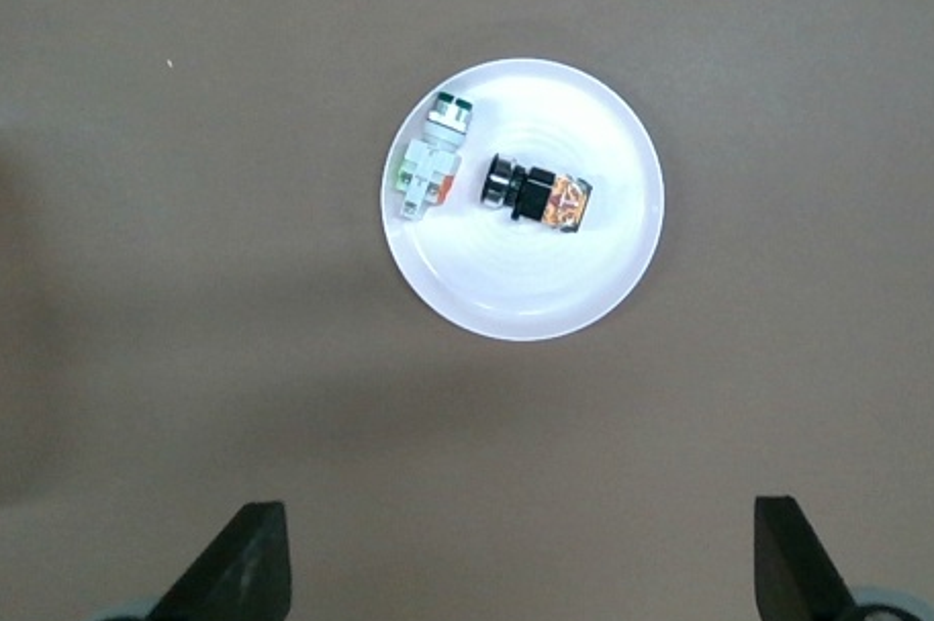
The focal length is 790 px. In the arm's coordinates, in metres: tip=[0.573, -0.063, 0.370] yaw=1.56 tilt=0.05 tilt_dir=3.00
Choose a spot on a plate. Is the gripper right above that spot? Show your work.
Plate: pixel (507, 278)
Going straight down, the gripper lands at: (548, 279)
Error right in the picture ≈ -0.027 m
Error up in the picture ≈ 0.001 m
Picture right, in the arm's axes = (cos(yaw), sin(yaw)) = (cos(1.56), sin(1.56)) = (0.011, 1.000)
Picture up, in the arm's axes = (-sin(yaw), cos(yaw)) = (-1.000, 0.011)
Move = error right × picture right + error up × picture up = -0.027 × (0.011, 1.000) + 0.001 × (-1.000, 0.011) = (-0.001, -0.027) m
Goal = tip + move = (0.573, -0.063) + (-0.001, -0.027) = (0.572, -0.090) m
Length of the move = √((-0.001)² + (-0.027)²) = 0.027 m
Lined up (within 0.02 m)? 0.027 ≥ 0.02, so no
